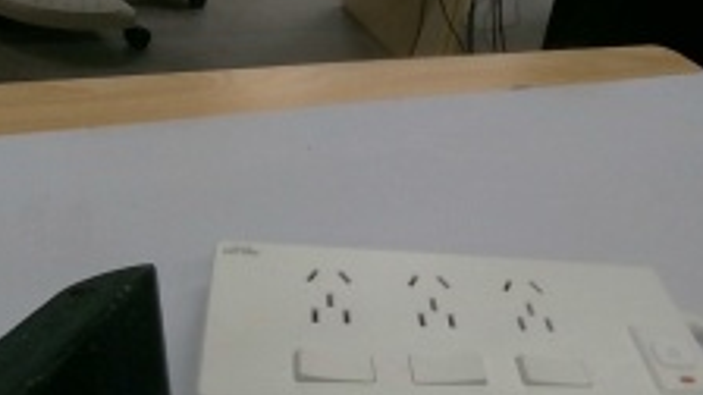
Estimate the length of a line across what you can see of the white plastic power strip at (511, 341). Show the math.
Actual size ≈ 20.5 cm
Endpoints: (205, 341), (692, 341)
Size in pixels = 692 - 205 = 487 px
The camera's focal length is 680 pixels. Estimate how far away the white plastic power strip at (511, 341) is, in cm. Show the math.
Distance = focal length × actual size / size in pixels = 680 × 20.5 / 487 = 28.6 cm
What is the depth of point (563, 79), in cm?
60.2
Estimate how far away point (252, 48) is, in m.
1.894
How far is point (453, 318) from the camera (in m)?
0.283
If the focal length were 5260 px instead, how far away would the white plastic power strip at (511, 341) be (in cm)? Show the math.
Distance = focal length × actual size / size in pixels = 5260 × 20.5 / 487 = 221.4 cm
